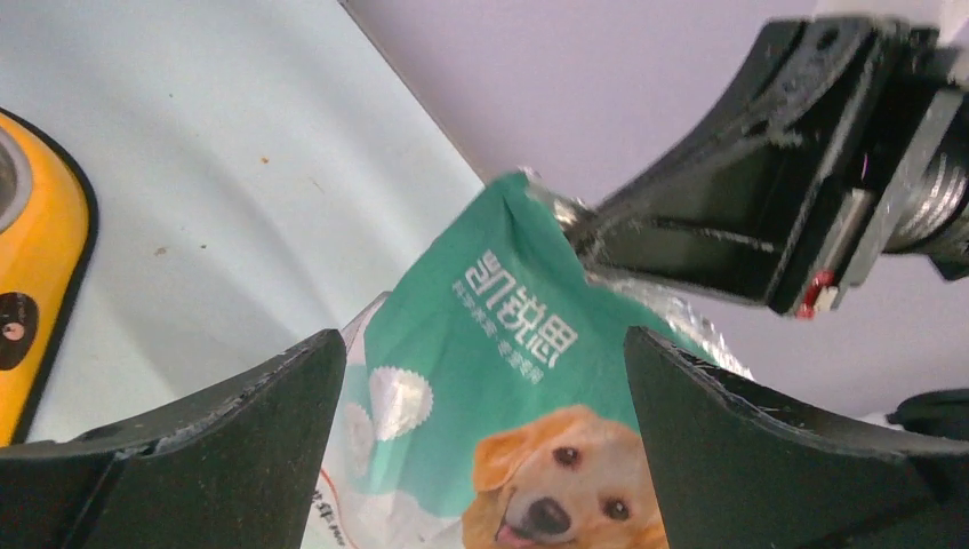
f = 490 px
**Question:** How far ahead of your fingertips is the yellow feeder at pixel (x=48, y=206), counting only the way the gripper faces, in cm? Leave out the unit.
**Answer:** 18.9

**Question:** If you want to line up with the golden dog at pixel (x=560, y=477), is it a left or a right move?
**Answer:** right

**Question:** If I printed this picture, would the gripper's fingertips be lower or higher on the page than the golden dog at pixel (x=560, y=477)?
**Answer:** higher

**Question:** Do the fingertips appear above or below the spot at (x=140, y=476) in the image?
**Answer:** above

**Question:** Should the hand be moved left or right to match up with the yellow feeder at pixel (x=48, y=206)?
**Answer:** left

